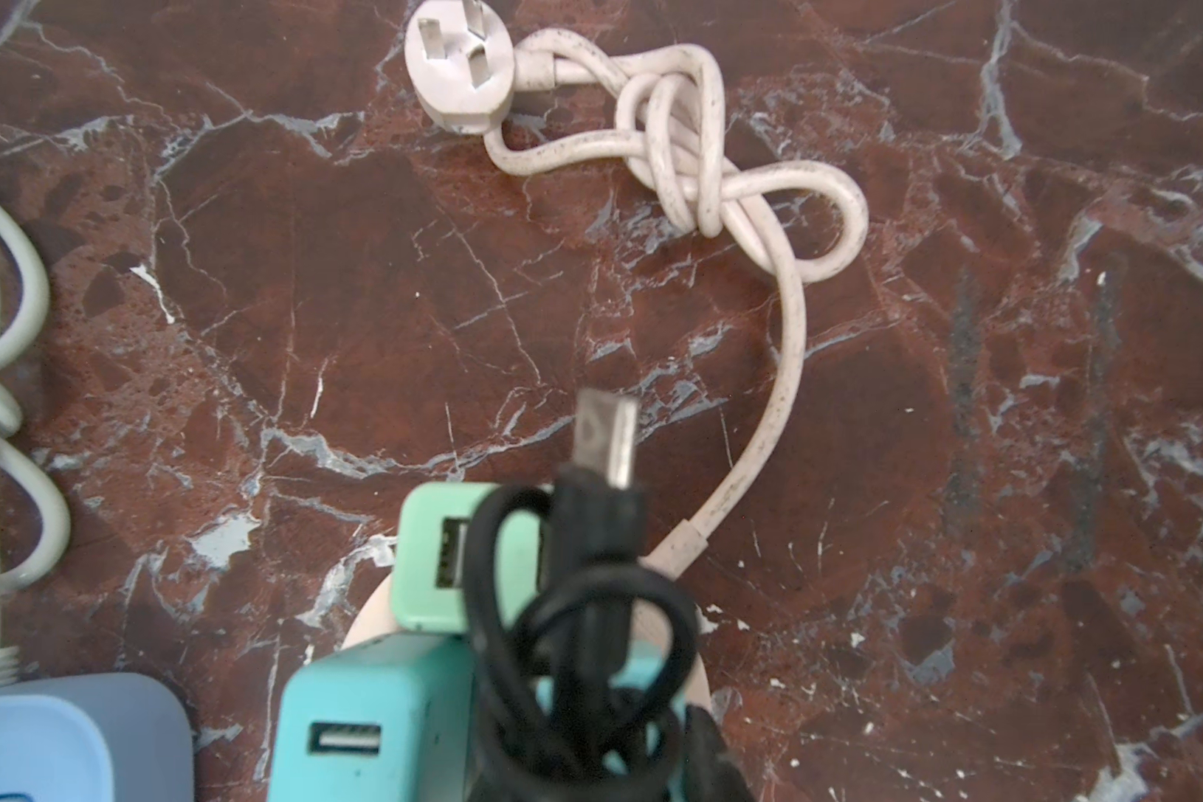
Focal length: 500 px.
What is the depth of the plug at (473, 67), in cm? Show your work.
Physical size ≈ 3.5 cm
Endpoints: (407, 67), (514, 67)
Apparent size = 514 − 407 = 107 px
Depth = focal length × physical size ÷ apparent size = 500 × 3.5 ÷ 107 = 16.4 cm
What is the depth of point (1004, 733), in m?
0.157
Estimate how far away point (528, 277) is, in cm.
18.4
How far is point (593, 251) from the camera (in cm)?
18.7
